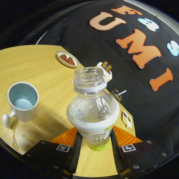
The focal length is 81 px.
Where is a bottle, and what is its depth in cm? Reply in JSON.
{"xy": [93, 109], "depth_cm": 8.1}
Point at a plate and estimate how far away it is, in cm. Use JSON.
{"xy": [67, 59], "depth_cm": 55.0}
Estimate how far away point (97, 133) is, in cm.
8.4
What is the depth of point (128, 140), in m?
0.09
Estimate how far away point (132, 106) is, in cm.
75.6
